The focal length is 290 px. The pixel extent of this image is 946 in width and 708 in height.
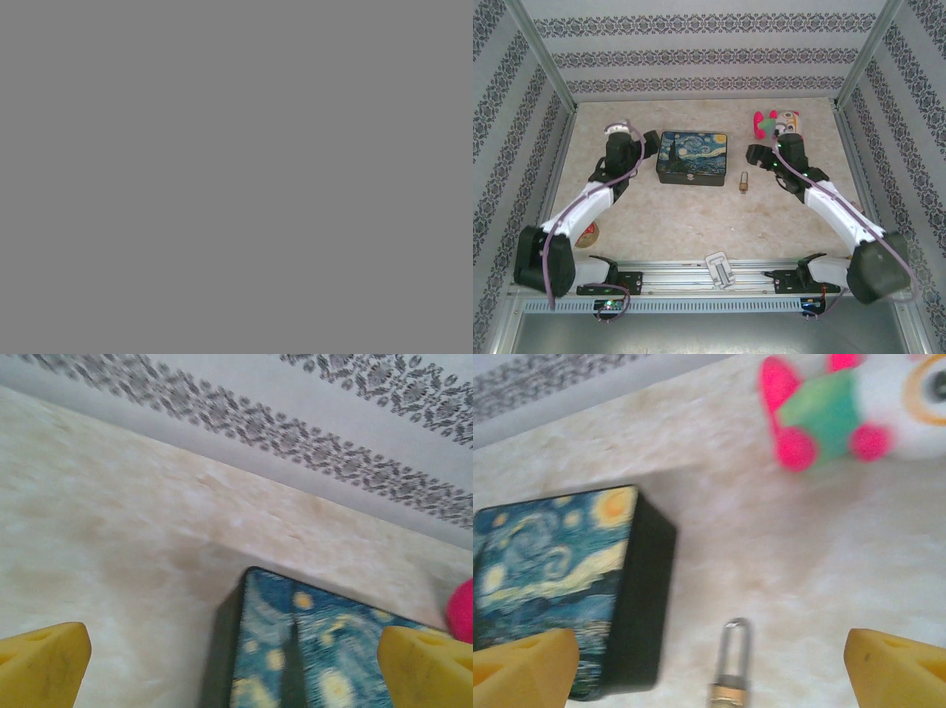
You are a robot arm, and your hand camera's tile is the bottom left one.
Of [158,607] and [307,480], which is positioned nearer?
[158,607]

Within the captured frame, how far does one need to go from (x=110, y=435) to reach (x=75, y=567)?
0.22 m

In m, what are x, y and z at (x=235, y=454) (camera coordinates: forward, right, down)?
(0.483, 0.006, -0.132)

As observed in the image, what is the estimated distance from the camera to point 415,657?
3.03 inches

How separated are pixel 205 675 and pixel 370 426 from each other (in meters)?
0.41

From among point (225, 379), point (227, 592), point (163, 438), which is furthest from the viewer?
point (163, 438)

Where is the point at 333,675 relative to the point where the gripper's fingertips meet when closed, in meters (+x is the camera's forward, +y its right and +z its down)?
(0.135, 0.080, 0.079)

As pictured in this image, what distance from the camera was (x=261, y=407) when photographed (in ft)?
1.39

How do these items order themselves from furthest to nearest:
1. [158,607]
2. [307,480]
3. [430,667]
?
1. [307,480]
2. [158,607]
3. [430,667]

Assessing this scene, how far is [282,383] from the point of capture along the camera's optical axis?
0.40m

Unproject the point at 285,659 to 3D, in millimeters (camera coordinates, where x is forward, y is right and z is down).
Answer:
(223, 42, 97)

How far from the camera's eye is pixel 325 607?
0.27 meters

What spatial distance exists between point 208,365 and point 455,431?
0.37 meters

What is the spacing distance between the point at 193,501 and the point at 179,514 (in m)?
0.03

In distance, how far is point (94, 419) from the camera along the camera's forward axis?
1.418 ft

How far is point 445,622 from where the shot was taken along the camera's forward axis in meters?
0.45

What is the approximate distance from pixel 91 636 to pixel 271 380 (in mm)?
378

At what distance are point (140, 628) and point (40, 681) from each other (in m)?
0.22

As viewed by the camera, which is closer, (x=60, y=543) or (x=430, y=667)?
(x=430, y=667)

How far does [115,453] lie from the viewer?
40.6cm

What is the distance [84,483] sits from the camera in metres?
0.36

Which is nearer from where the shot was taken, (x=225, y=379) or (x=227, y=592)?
(x=227, y=592)

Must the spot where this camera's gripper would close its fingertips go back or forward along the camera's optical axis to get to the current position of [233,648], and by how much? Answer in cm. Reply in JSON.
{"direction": "forward", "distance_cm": 12.2}

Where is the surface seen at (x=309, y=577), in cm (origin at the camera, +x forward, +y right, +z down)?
(39.9, 10.7, 6.0)

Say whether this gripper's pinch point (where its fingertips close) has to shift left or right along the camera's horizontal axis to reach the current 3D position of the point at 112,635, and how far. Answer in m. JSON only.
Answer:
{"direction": "left", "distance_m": 0.111}

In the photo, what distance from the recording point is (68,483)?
0.35m

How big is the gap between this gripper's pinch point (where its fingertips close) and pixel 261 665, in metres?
0.14
